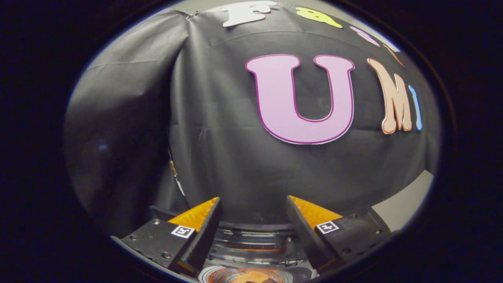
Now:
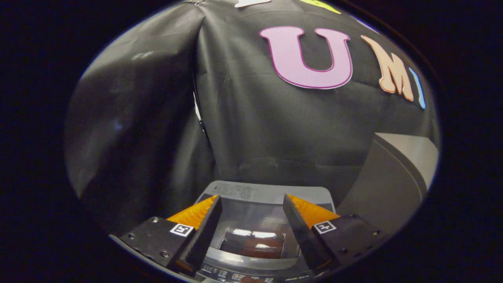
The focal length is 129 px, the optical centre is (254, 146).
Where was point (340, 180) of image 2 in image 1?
hidden
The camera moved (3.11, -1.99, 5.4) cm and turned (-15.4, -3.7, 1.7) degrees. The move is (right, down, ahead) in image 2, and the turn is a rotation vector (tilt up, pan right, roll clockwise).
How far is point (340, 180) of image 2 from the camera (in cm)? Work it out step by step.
In image 1: hidden, so can't triangulate
Estimated depth ≈ 29.7 cm
